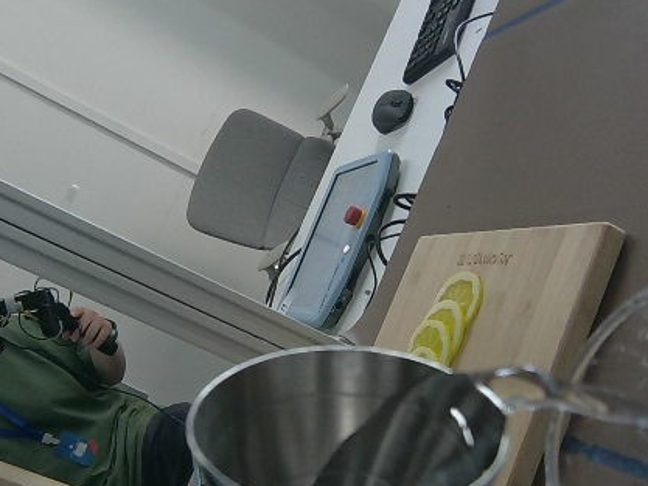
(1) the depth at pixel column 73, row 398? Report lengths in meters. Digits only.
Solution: 1.60
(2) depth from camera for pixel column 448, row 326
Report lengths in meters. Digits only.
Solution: 0.54
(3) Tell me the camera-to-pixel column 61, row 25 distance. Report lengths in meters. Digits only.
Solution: 2.49
